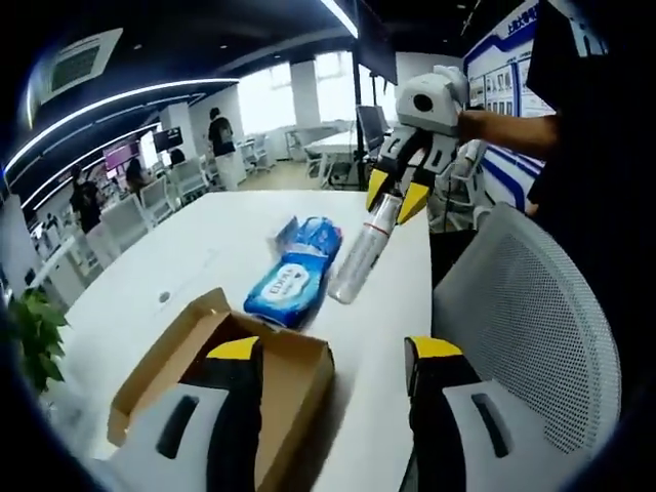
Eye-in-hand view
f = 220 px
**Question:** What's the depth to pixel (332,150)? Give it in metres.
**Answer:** 2.132 metres

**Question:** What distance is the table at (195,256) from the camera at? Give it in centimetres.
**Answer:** 55.7 centimetres

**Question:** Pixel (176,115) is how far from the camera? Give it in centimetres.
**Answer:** 423.9 centimetres

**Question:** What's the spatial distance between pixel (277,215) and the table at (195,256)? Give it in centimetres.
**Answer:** 31.2 centimetres

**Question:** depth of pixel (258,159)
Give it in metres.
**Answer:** 4.426 metres

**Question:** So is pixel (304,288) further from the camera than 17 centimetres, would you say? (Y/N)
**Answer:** Y

